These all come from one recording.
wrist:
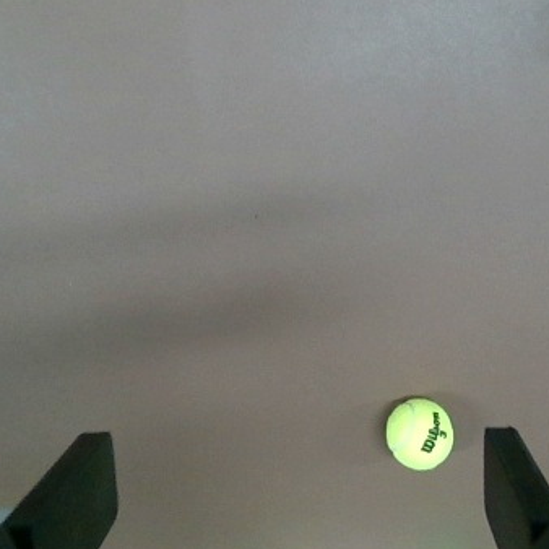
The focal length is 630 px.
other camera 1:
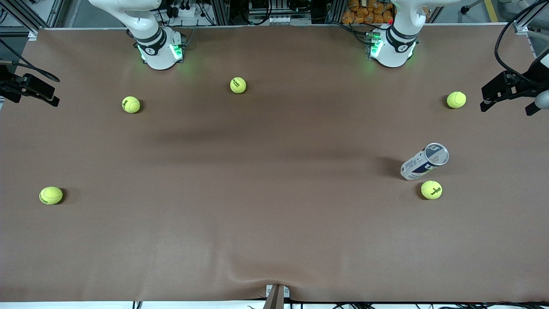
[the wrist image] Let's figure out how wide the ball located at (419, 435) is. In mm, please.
68 mm
